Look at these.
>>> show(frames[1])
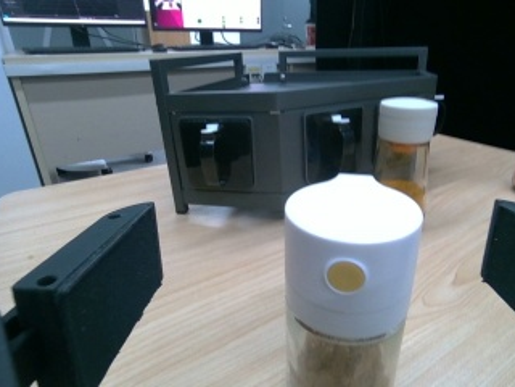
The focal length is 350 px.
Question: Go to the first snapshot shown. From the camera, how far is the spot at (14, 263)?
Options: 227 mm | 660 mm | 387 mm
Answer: 387 mm

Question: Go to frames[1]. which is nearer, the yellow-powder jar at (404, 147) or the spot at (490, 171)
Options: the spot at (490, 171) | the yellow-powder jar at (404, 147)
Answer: the yellow-powder jar at (404, 147)

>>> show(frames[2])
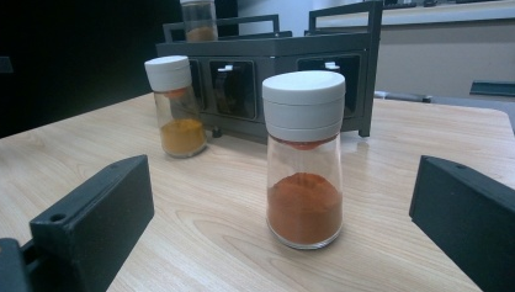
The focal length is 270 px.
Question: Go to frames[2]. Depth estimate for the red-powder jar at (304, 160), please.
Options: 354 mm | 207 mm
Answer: 207 mm

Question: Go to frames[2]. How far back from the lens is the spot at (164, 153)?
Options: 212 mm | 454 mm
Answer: 454 mm

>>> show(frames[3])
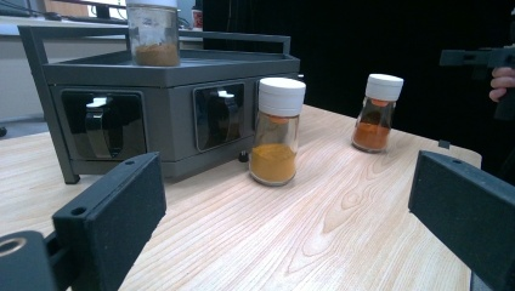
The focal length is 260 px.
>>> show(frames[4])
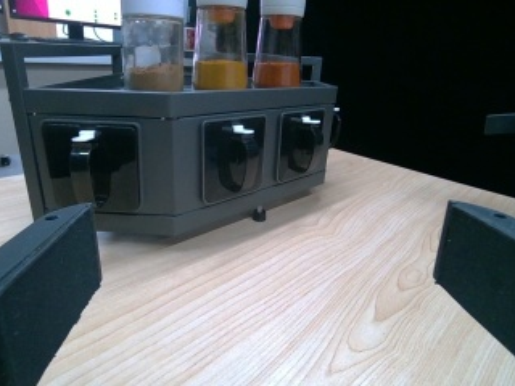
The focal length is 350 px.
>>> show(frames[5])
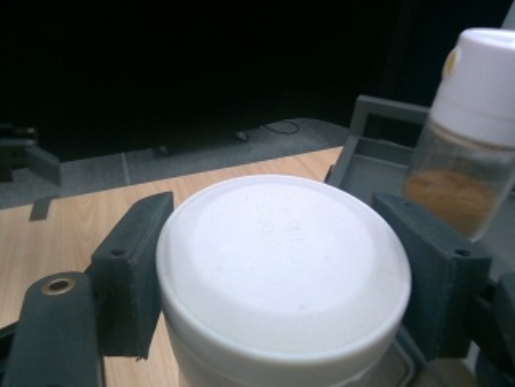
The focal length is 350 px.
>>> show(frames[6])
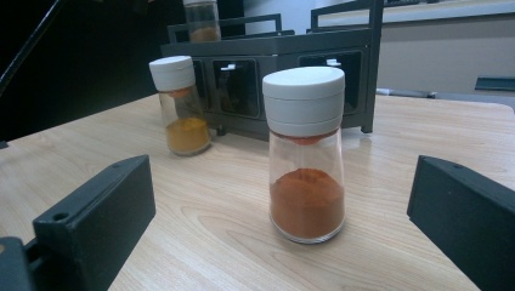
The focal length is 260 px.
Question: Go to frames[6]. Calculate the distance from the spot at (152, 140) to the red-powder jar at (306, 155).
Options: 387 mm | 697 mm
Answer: 387 mm

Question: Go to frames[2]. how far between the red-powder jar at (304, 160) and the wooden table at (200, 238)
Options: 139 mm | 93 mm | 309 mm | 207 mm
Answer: 139 mm

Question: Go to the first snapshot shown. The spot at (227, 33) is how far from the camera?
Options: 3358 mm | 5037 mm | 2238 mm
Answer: 2238 mm

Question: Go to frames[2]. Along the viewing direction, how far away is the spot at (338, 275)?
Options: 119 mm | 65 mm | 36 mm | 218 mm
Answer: 218 mm

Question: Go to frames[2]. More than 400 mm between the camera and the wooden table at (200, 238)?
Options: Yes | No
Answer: No

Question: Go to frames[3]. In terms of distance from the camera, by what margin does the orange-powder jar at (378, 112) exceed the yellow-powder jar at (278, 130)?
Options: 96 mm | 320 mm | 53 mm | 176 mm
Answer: 176 mm

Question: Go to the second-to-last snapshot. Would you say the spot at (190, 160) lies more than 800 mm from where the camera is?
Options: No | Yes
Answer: Yes

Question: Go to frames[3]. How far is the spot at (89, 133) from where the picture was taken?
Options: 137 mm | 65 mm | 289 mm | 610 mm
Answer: 289 mm

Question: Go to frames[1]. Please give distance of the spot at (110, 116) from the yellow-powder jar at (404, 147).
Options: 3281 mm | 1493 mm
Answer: 1493 mm

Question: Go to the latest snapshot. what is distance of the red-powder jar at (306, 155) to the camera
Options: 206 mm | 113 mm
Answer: 206 mm

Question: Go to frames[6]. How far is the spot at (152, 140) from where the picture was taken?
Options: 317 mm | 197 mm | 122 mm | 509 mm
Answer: 509 mm

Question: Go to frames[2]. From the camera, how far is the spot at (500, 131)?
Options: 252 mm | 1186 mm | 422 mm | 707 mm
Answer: 422 mm

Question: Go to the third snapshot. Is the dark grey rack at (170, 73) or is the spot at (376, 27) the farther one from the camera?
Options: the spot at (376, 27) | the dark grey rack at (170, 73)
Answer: the spot at (376, 27)

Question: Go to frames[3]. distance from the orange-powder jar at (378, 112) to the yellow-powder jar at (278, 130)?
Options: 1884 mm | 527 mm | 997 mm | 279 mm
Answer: 279 mm

